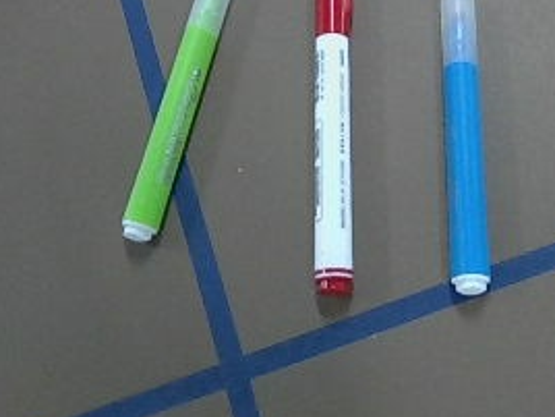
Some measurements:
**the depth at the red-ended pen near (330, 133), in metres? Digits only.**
0.40

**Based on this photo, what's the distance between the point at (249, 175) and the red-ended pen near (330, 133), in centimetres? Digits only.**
4

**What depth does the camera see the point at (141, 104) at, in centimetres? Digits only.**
44

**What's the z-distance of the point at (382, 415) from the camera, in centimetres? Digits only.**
38

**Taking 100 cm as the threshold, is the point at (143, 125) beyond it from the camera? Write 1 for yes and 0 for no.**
0

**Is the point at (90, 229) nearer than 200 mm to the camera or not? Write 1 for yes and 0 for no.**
0

